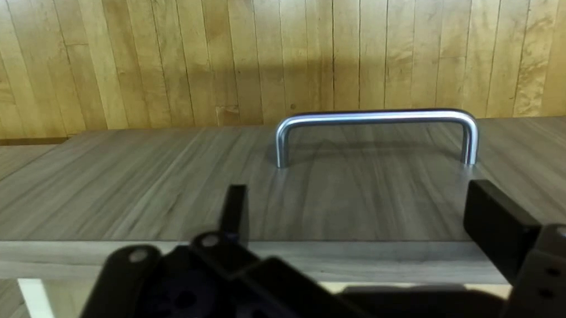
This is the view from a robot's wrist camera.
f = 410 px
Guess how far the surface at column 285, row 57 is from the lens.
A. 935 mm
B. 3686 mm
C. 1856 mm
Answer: A. 935 mm
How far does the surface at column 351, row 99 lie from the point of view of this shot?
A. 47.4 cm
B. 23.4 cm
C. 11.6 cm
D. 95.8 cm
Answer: D. 95.8 cm
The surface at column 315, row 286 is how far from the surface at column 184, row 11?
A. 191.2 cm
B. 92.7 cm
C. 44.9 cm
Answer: B. 92.7 cm
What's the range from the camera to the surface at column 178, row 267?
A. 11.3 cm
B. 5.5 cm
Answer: A. 11.3 cm
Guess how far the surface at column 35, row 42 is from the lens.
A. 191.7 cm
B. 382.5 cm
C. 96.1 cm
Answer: C. 96.1 cm
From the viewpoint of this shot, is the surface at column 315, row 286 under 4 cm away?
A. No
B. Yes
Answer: A. No
